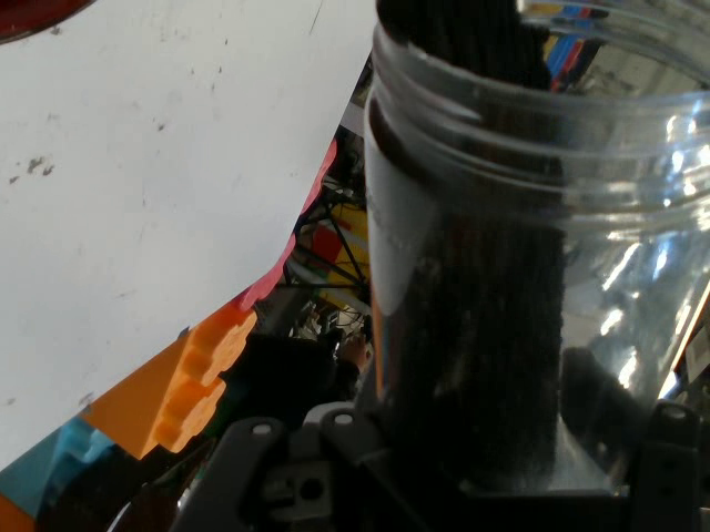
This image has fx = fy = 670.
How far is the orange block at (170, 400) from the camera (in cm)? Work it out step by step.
Physical span ≈ 23.4 cm
Endpoints: (116, 441), (244, 346)
Apparent span = √((244 − 116)² + (441 − 346)²) = 159 px
Depth = focal length × physical span / apparent span = 670 × 23.4 / 159 = 98.6 cm
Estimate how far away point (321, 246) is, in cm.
257.4
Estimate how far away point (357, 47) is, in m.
0.61
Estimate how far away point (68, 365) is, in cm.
43.2
